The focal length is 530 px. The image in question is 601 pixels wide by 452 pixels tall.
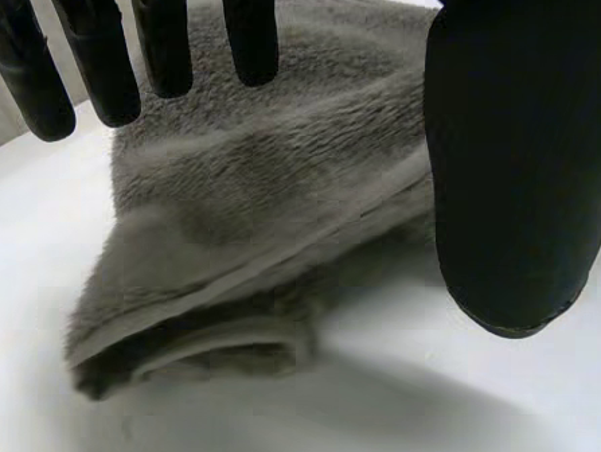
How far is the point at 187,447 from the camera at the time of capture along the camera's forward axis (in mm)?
139

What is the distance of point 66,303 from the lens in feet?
0.712

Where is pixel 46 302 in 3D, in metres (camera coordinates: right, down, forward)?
(-0.112, 0.034, 0.224)

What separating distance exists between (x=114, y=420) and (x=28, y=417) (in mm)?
34

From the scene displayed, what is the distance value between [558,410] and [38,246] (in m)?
0.256

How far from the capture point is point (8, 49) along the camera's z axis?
11.0 centimetres

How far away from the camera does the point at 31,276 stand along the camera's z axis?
0.249 meters

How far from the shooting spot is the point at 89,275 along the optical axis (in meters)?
0.229

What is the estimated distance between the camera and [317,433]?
0.436 feet

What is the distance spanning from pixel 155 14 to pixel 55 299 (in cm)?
14.0

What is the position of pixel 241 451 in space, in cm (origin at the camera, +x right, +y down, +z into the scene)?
(-1.5, 5.8, 13.4)

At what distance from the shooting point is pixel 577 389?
0.127 metres

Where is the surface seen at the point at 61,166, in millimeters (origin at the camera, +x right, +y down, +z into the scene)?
(-190, -47, 403)

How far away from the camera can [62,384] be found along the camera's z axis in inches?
6.87

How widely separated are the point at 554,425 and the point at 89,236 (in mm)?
227

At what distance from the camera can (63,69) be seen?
0.606 meters
